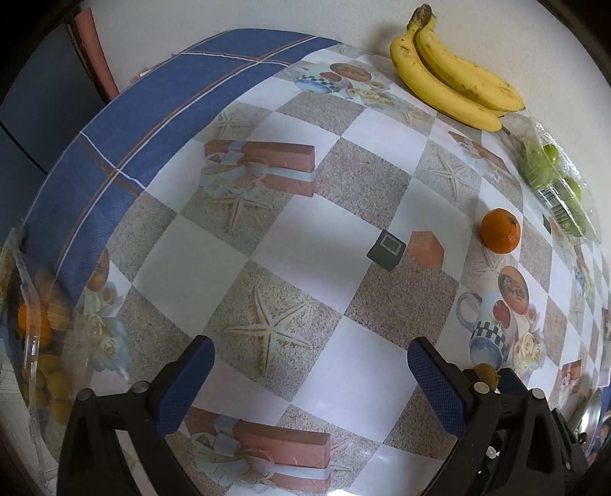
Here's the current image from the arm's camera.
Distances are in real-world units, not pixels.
**Question:** I want to know how far the spot at pixel (127, 312) is from the spot at pixel (216, 210).
**Answer:** I'd say 9.8 centimeters.

**Question:** Compare the depth of the spot at pixel (322, 195) and the spot at pixel (420, 123); which is closer to the camera?
**Answer:** the spot at pixel (322, 195)

**Question:** Report the depth value at the spot at pixel (216, 210).
**Answer:** Looks like 15.0 centimeters.

**Question:** What's the spatial distance between the spot at pixel (452, 322) and the spot at pixel (322, 195)?
**Answer:** Looks like 12.7 centimeters.

**Question:** So how far away from us is the spot at pixel (254, 261) in this picture?
**Answer:** Somewhere near 14.2 centimeters.

